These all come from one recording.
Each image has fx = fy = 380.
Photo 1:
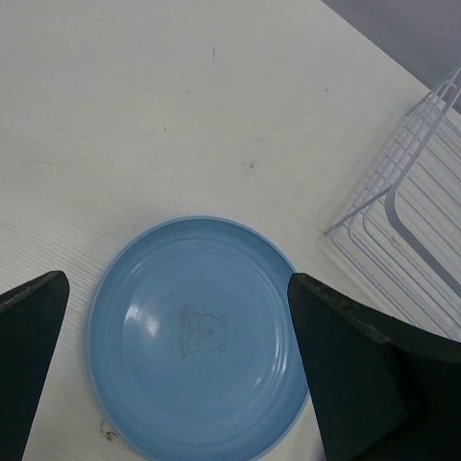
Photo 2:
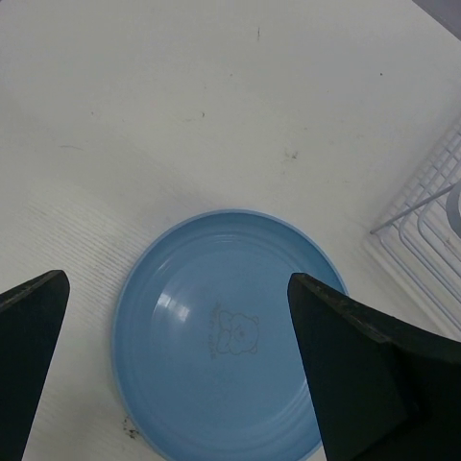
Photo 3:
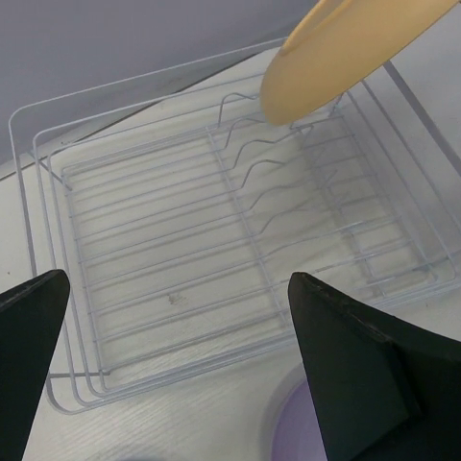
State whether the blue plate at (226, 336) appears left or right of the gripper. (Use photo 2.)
Right
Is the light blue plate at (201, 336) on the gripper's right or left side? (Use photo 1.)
Right
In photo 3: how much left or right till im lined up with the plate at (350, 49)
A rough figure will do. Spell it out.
Nine centimetres right
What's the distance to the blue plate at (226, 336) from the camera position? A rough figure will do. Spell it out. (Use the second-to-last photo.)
Thirty centimetres
